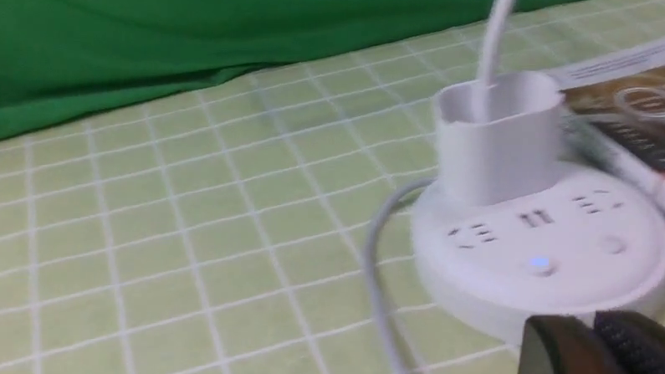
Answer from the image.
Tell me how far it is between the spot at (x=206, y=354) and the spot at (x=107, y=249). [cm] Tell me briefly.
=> Measured point to point, the spot at (x=206, y=354) and the spot at (x=107, y=249) are 11.7 cm apart.
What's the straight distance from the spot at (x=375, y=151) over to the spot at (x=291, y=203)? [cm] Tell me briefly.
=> The spot at (x=291, y=203) lies at a distance from the spot at (x=375, y=151) of about 7.8 cm.
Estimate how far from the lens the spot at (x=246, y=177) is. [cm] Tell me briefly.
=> The distance between the lens and the spot at (x=246, y=177) is 51.7 cm.
